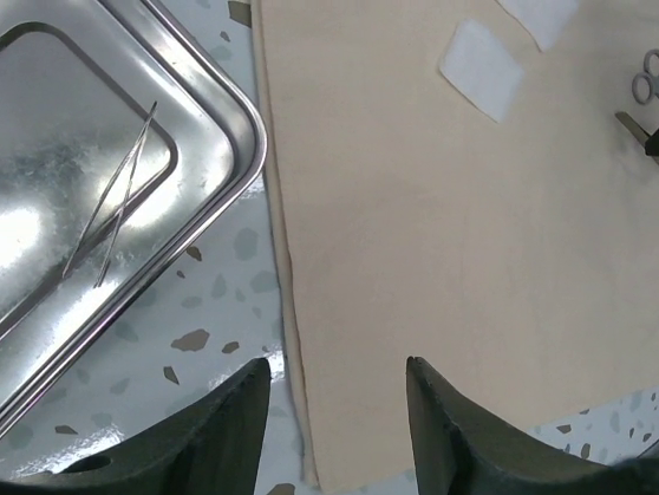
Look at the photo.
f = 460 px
- Forward gap along the tool axis between gripper tips and the metal tray seen at column 74, row 71, in inches?
= 6.1
- how much do we shift the wrist sideways to center the fingers on the metal tray seen at column 74, row 71
Report lengths in inches.
= left 5.4
